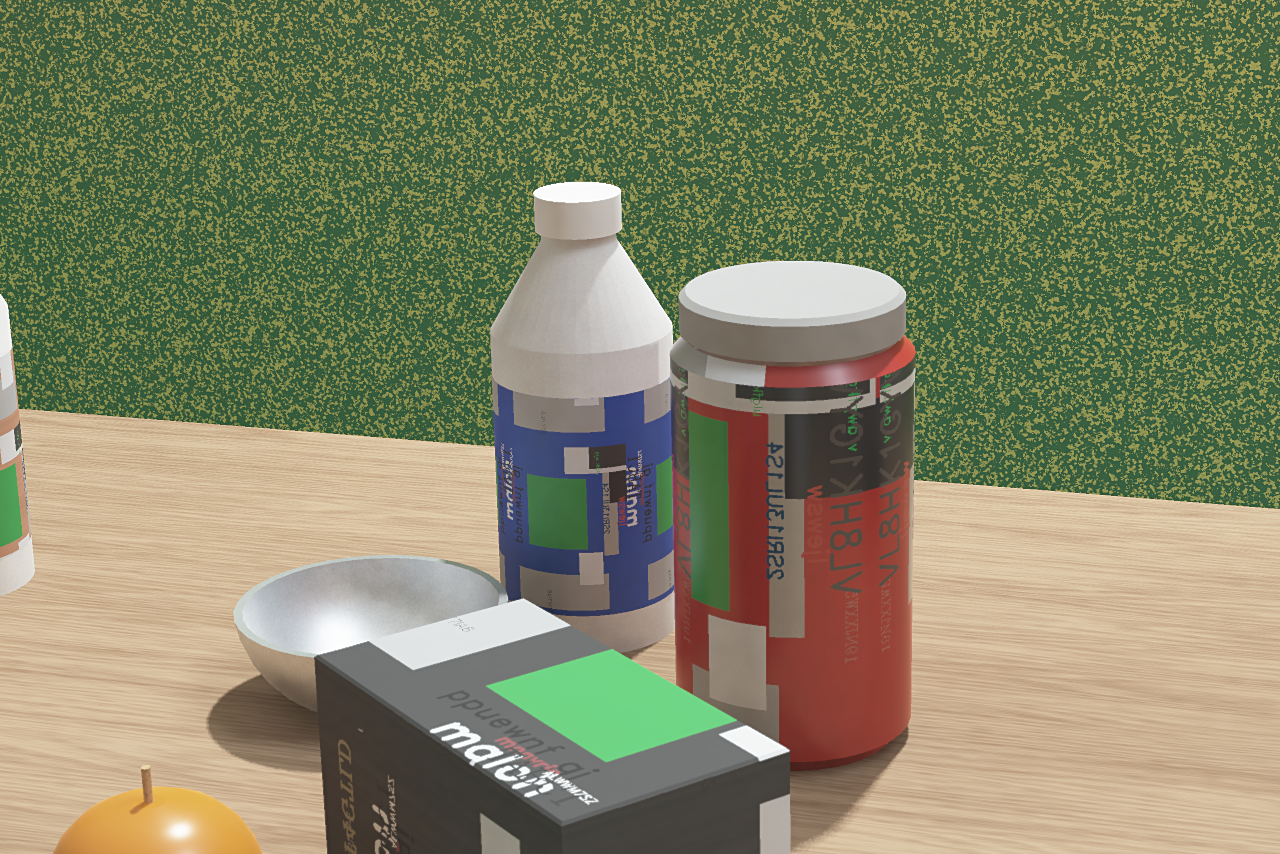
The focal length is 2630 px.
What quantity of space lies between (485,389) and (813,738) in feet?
1.950

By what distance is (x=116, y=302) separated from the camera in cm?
143.7

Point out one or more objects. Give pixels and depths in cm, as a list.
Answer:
- bottle (585, 428): 89.4 cm

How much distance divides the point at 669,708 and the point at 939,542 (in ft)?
1.146

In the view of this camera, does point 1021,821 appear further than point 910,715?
No

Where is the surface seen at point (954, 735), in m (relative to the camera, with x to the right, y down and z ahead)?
(0.102, 0.100, 0.853)

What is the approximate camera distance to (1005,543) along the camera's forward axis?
1015 millimetres

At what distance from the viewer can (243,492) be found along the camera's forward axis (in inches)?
42.87

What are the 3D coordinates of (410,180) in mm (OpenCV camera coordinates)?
(-119, -128, 1363)

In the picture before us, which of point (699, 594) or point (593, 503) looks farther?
point (593, 503)

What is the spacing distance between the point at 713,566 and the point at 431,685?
137 mm

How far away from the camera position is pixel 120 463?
1127mm

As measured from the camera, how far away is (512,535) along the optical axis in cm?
92.0

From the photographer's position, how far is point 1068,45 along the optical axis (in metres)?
1.241

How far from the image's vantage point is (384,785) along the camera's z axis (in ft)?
2.310

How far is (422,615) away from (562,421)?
0.287ft

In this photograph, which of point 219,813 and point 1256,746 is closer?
point 219,813

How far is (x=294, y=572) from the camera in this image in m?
0.910
